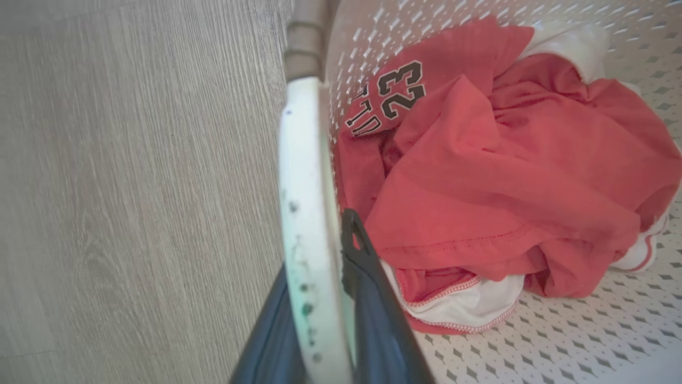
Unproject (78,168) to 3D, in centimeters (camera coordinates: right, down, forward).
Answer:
(-24.5, -1.2, 23.4)

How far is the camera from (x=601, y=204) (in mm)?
142

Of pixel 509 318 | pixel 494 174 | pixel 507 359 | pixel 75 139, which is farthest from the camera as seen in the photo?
pixel 75 139

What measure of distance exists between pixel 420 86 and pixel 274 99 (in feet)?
0.458

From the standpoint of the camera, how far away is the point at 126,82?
235 millimetres

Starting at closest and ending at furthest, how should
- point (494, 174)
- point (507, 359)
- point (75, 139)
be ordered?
point (494, 174)
point (507, 359)
point (75, 139)

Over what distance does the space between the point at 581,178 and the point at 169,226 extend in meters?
0.323

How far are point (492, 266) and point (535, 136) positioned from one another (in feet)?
0.276

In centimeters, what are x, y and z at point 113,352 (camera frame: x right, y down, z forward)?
(-22.4, 17.1, 24.3)

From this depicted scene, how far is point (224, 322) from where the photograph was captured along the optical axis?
9.68 inches

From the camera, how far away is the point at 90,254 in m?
0.238

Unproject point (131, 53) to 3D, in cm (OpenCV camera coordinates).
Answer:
(-19.5, -12.1, 23.6)

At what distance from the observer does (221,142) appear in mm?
241

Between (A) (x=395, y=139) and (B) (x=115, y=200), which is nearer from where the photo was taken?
(A) (x=395, y=139)

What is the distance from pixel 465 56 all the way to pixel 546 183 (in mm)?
86

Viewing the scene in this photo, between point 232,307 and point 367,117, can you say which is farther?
point 232,307

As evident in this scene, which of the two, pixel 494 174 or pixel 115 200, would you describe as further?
pixel 115 200

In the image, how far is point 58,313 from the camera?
9.40 inches

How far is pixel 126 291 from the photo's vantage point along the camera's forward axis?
0.241m

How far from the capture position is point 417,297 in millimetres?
172

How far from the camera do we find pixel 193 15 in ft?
0.789

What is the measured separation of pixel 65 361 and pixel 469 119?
42.1 cm

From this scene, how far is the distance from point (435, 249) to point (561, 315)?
11.8 cm
